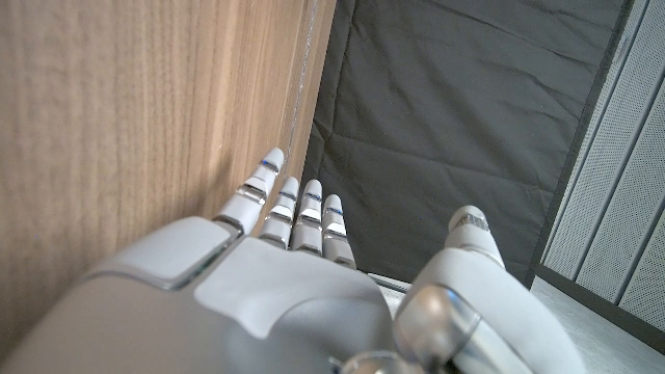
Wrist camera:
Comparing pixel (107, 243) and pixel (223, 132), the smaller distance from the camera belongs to pixel (107, 243).
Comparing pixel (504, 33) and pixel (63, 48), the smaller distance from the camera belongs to pixel (63, 48).
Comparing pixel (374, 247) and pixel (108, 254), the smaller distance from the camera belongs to pixel (108, 254).
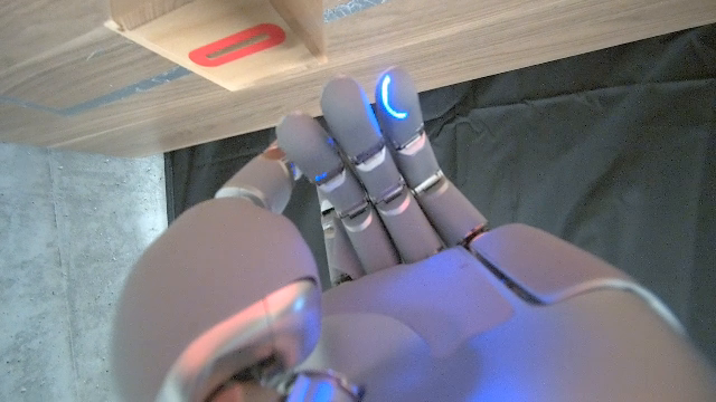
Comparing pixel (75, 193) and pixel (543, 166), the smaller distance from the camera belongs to pixel (543, 166).
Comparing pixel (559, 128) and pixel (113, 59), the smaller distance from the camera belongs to pixel (113, 59).
